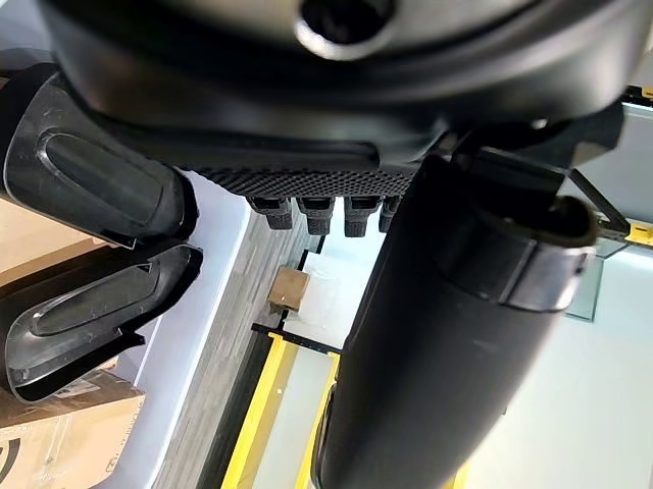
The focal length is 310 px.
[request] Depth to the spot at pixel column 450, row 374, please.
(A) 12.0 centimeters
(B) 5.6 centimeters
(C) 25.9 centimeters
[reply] (B)
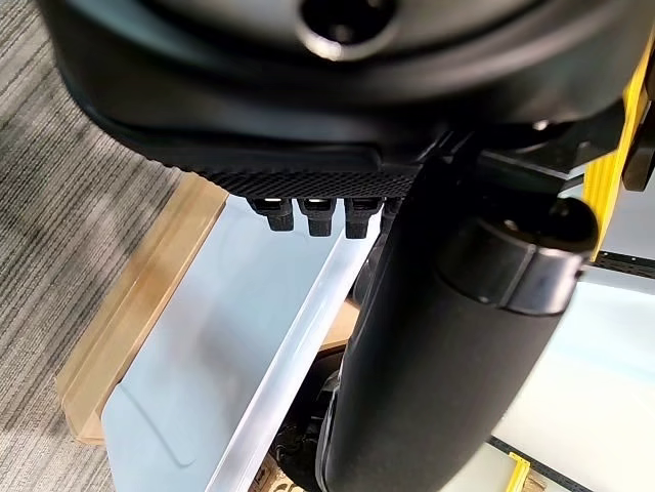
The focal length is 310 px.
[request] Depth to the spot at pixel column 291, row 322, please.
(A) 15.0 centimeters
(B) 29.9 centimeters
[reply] (B)
